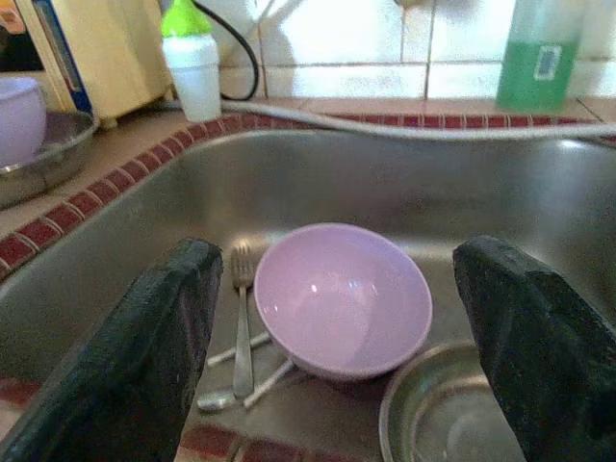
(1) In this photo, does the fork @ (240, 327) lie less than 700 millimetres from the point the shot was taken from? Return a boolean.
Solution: True
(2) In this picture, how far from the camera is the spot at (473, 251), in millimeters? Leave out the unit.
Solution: 91
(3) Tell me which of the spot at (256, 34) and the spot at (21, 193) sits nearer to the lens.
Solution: spot at (21, 193)
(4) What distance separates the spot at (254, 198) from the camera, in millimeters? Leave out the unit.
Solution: 414
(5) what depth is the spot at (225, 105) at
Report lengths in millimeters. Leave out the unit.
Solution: 410
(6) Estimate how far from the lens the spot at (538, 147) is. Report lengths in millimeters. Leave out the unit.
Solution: 327
